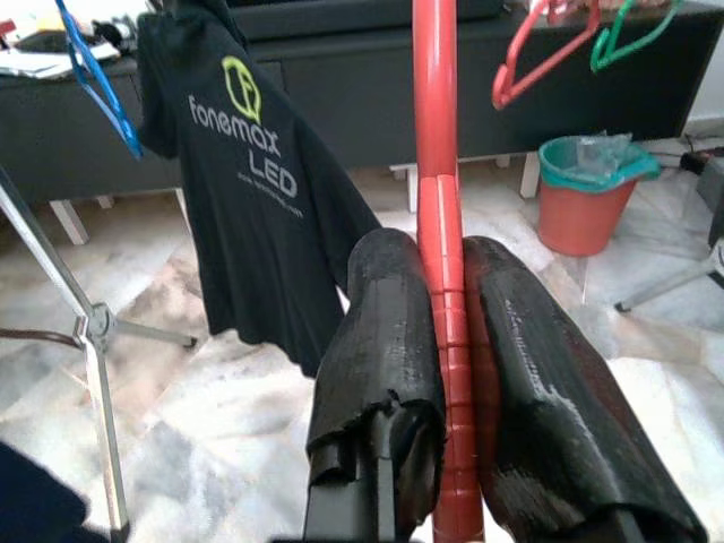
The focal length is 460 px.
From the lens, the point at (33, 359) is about 1.10 m away.
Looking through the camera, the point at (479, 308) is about 0.07 m away.
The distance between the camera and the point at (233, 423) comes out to 0.93 m.
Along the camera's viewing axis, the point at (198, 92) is 0.51 m out.
